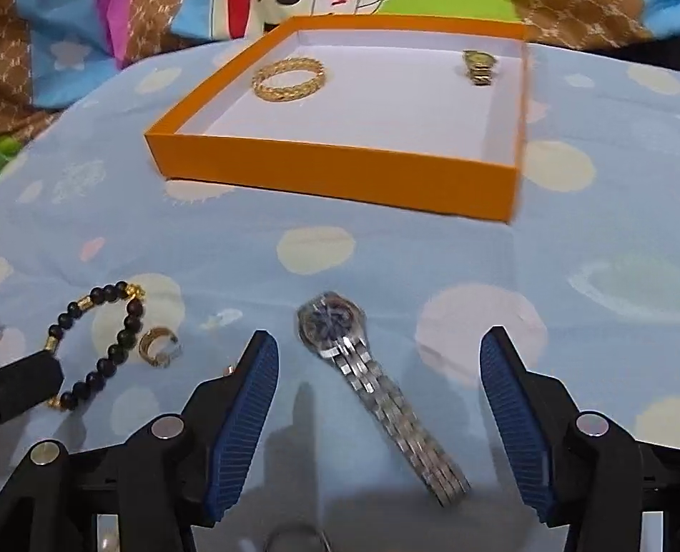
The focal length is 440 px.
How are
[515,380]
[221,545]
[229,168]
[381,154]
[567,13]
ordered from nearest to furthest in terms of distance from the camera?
[515,380] → [221,545] → [381,154] → [229,168] → [567,13]

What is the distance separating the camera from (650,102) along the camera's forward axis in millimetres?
242

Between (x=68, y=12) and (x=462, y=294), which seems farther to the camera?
(x=68, y=12)

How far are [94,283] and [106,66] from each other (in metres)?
0.51

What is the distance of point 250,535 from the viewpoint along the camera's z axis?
0.12 meters

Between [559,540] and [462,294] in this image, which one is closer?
[559,540]

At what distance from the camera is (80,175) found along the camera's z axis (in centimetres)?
28.9

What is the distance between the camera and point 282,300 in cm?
18.4

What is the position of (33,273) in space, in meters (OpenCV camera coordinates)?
(-0.190, 0.004, 0.226)

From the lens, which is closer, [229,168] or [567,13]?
[229,168]

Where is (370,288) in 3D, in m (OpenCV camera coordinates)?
(0.012, 0.005, 0.181)

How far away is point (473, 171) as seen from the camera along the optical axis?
0.579 feet

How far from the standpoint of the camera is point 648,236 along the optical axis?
17.1 centimetres

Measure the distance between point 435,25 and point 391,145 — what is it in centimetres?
15.3

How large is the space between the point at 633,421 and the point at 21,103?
74.9cm

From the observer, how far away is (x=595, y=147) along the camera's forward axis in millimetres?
218

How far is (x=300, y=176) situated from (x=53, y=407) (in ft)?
0.54

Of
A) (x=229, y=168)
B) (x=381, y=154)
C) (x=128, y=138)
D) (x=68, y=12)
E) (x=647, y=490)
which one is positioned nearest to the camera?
(x=647, y=490)

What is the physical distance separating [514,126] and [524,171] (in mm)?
45

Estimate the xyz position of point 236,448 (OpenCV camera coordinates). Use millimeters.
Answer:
(-22, 36, 85)

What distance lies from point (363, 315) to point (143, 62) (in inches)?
17.45

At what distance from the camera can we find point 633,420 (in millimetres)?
123

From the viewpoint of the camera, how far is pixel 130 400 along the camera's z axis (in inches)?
6.44
